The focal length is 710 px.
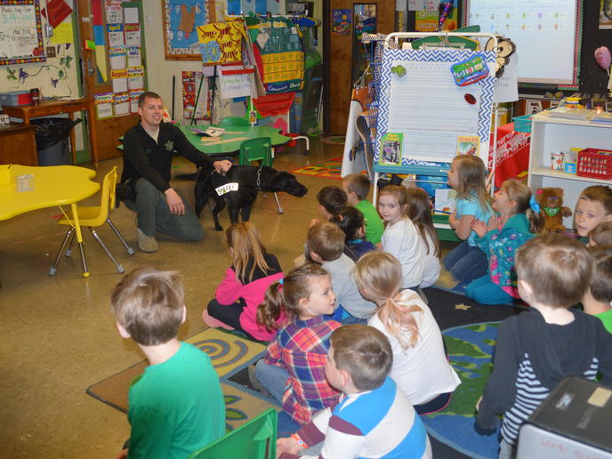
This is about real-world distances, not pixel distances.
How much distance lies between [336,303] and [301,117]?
22.7 feet

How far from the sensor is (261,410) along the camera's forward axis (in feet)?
11.2

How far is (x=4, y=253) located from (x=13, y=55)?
10.0ft

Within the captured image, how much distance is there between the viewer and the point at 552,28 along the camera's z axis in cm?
778

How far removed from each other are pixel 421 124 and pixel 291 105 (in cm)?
419

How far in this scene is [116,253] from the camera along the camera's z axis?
5755 mm

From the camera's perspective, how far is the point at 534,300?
2.29 metres

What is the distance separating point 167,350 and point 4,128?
19.6ft

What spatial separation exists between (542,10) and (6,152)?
5.94m

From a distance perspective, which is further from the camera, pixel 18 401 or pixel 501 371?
pixel 18 401

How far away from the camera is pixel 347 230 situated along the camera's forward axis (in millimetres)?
4342

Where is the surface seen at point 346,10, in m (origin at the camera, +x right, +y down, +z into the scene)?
(0.60, -3.25, 10.45)

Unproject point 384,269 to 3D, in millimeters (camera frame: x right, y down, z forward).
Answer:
(330, 166, 2967)

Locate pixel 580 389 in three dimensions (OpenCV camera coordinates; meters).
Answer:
(0.43, 0.25, 1.11)

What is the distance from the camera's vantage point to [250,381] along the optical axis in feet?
12.2

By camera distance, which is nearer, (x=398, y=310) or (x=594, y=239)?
(x=398, y=310)

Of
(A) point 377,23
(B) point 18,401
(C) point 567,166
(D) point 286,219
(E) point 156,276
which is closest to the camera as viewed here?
(E) point 156,276

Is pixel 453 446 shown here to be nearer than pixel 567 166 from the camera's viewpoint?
Yes

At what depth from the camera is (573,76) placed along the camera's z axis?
7.77m

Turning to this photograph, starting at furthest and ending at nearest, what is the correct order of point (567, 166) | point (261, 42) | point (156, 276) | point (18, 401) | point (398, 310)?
point (261, 42) → point (567, 166) → point (18, 401) → point (398, 310) → point (156, 276)

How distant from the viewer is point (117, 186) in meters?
5.97

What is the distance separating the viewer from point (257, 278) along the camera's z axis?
4084mm

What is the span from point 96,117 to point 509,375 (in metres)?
7.36
